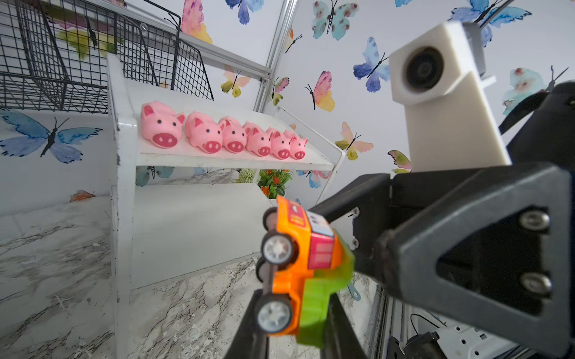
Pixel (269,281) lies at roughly 3 in from the camera.
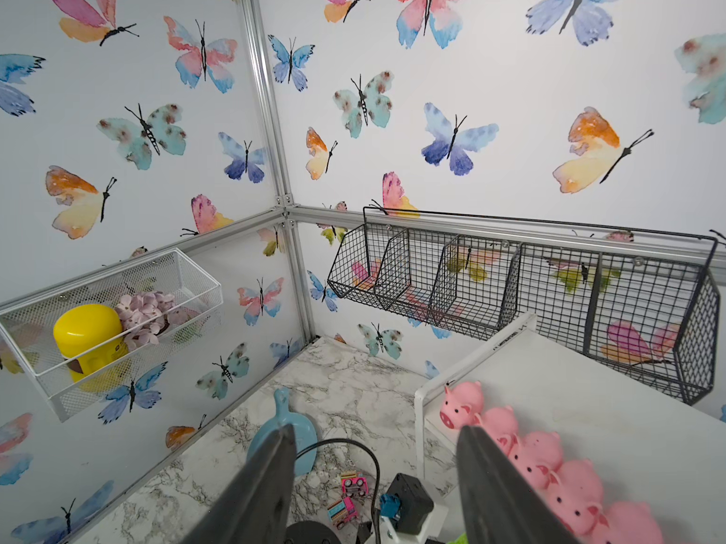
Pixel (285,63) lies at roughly 28 in from the camera.
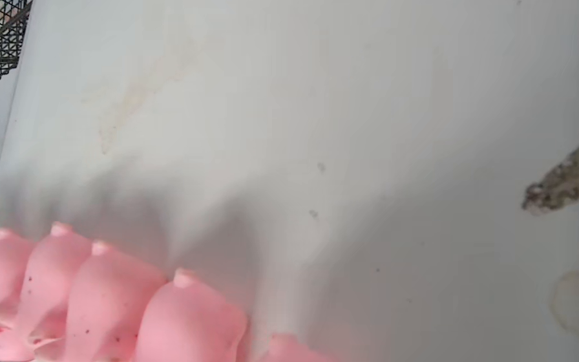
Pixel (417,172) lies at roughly 5 in from the camera.
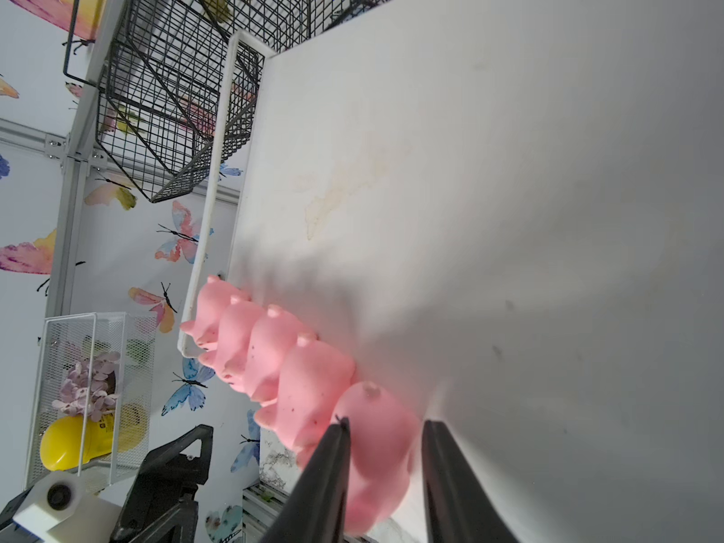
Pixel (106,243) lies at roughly 27 in from the camera.
